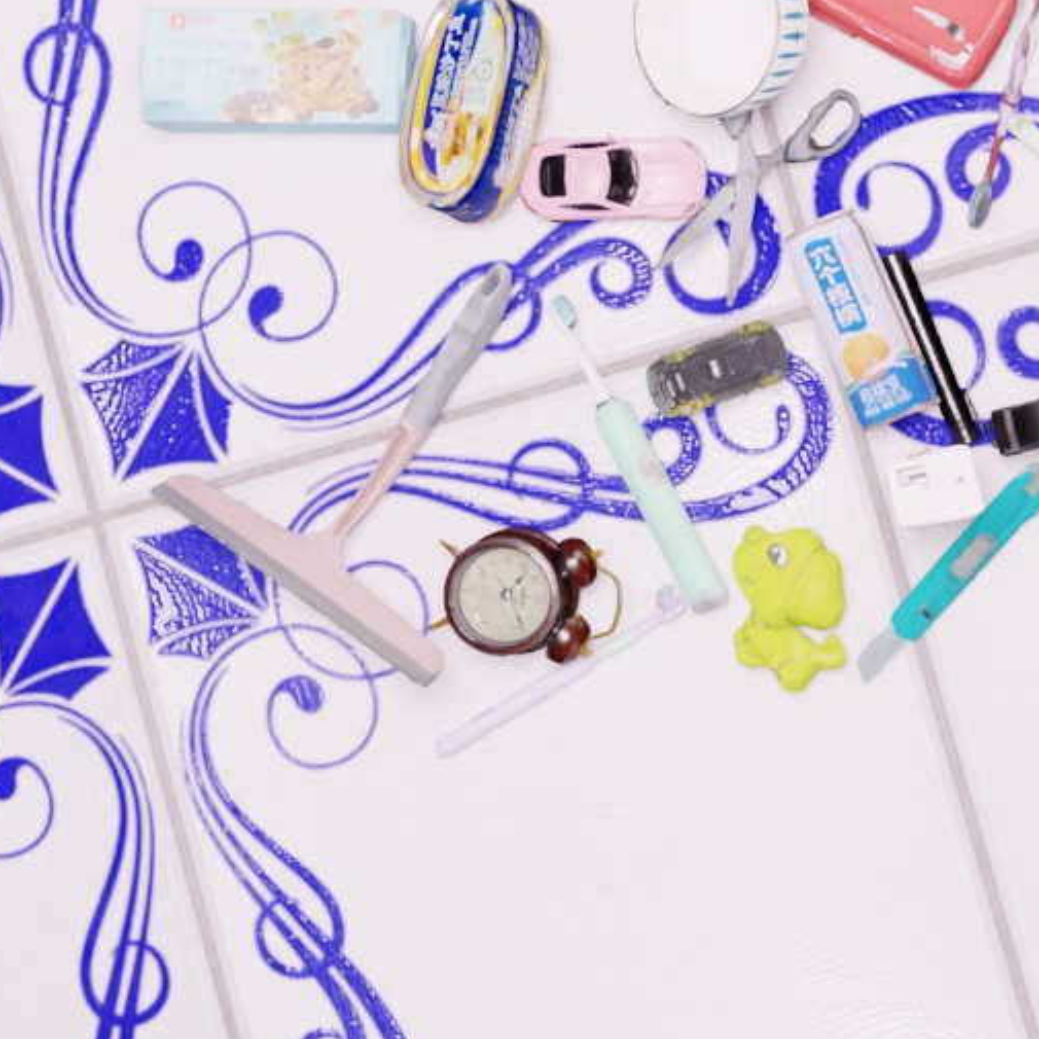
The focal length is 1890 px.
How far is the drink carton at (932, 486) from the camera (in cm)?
114.8
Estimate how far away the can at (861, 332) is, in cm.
118.8
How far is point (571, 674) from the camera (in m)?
1.202
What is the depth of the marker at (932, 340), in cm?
120.1
